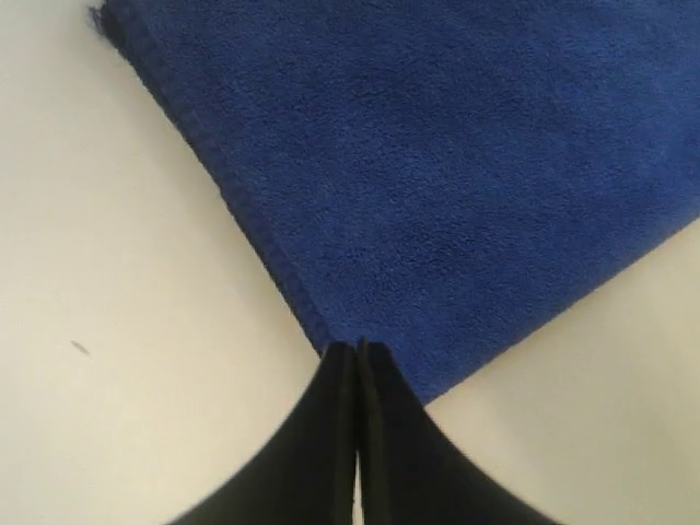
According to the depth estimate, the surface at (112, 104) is 7.2 inches from the camera.
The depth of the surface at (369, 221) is 7.6 inches.
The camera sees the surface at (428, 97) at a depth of 7.7 inches.
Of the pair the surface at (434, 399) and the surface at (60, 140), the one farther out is the surface at (434, 399).
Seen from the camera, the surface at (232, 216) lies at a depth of 7.6 inches.
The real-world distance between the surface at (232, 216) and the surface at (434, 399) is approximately 4.1 inches.
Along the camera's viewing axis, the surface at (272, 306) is 7.8 inches out.
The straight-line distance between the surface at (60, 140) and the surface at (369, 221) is 4.2 inches.
